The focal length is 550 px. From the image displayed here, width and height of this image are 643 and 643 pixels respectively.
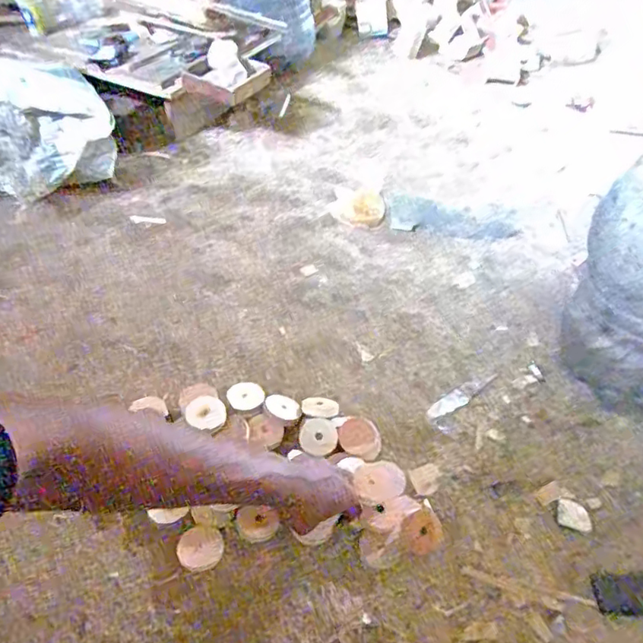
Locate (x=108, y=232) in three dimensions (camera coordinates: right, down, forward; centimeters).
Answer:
(-42.0, -17.5, 108.6)

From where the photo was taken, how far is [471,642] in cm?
56.9

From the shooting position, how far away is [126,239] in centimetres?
108.3

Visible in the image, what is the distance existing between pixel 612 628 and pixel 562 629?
56 mm

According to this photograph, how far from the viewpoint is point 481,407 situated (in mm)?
815

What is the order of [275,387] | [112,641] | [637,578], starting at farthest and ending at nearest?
[275,387] > [637,578] > [112,641]

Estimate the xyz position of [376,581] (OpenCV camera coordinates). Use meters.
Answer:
(0.062, 0.293, 0.621)

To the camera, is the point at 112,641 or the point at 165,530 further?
the point at 165,530

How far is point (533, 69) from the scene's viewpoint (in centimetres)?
183.5

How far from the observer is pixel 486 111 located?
62.84 inches

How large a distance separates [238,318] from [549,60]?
5.134ft

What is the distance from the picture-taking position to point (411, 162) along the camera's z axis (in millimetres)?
1358

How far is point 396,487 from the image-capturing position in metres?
0.690

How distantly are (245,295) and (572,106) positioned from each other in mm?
1197

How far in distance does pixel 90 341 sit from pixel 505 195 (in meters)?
0.917

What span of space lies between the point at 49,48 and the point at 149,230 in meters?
0.621

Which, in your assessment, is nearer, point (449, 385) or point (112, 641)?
point (112, 641)

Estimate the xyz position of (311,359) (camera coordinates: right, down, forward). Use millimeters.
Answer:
(-16, 61, 874)

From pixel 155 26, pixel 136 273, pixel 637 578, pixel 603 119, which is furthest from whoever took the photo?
pixel 603 119

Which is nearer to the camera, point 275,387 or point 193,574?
point 193,574

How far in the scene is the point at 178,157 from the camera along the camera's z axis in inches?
53.61

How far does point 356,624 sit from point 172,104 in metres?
1.174

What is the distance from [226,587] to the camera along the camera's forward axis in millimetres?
607
